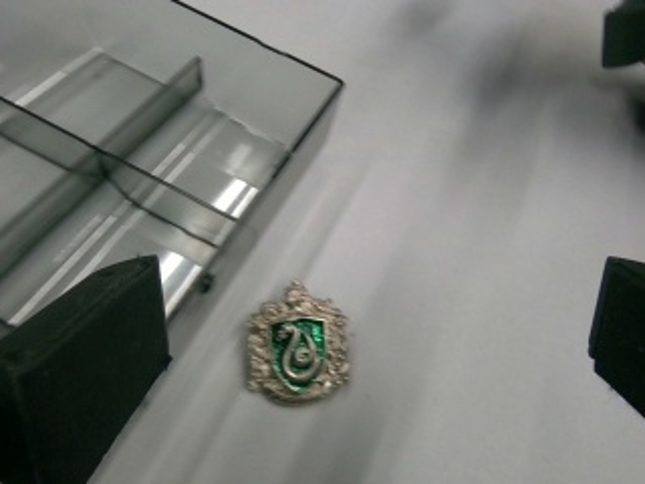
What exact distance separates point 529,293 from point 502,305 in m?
0.015

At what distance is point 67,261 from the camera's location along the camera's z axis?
0.499 ft

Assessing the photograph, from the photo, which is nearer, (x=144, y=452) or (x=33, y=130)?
(x=144, y=452)

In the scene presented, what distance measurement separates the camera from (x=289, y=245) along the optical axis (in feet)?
0.575

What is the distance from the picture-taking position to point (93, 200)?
0.160 meters

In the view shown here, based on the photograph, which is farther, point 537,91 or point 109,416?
point 537,91

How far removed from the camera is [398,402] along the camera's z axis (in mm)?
152

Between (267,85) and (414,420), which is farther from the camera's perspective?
(267,85)

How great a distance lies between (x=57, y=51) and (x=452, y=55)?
0.679 ft

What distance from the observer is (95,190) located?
0.523 ft

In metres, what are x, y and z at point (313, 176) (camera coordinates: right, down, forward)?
(-0.004, -0.029, 0.195)

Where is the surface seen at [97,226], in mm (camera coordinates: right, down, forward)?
(-81, -5, 160)

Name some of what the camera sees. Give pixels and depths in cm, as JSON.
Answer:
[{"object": "compartment box", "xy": [93, 152], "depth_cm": 14.9}]

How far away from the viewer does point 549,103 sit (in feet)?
0.837

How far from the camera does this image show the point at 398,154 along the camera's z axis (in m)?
0.211

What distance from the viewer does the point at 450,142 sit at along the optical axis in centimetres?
22.3

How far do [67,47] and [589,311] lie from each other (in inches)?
10.04
